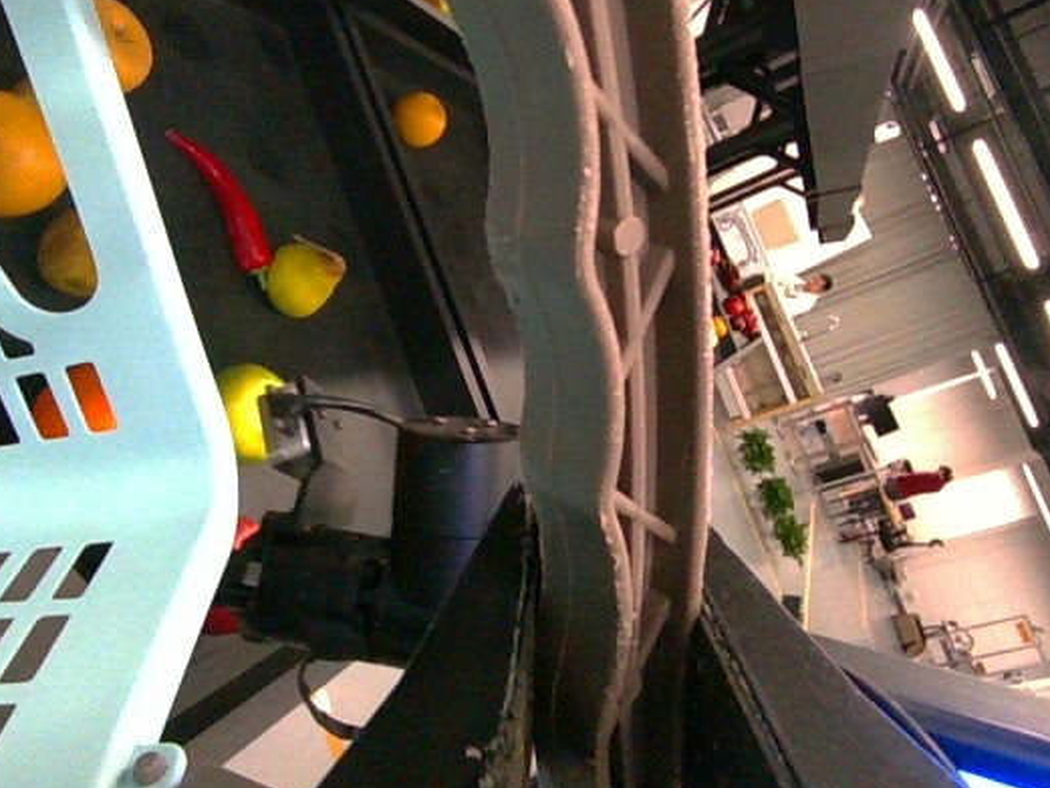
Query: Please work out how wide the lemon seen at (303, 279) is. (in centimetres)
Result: approximately 6.0 centimetres
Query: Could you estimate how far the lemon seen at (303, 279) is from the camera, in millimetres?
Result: approximately 741 millimetres
